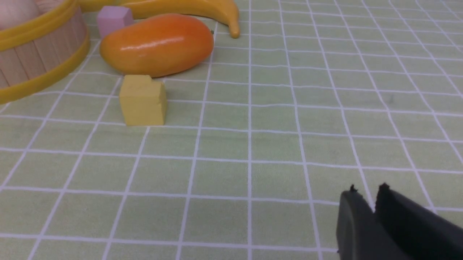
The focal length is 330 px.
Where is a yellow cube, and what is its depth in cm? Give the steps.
Position in the image: (142, 100)
Edge pixels: (143, 74), (143, 125)
Apparent size = 125 - 74 = 51 px
Real size ≈ 4.9 cm
Distance = focal length * real size / apparent size = 330 * 4.9 / 51 = 31.7 cm
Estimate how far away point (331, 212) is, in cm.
25.6
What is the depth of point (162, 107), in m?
0.31
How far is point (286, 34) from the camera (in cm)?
46.6
